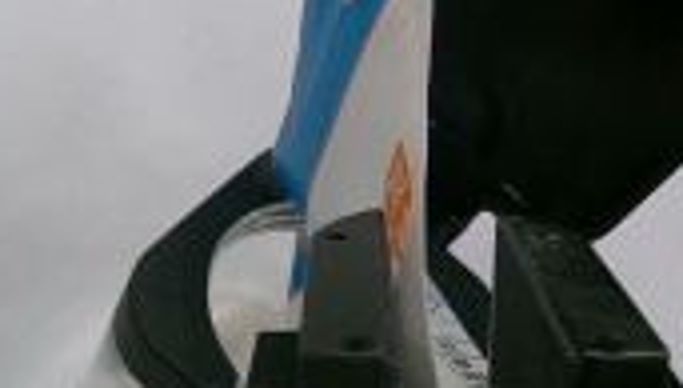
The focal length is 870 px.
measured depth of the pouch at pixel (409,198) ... 11.6 cm.
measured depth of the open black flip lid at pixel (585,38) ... 18.9 cm.
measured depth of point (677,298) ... 36.6 cm.
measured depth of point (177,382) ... 16.3 cm.
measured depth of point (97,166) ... 28.2 cm.
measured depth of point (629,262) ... 36.5 cm.
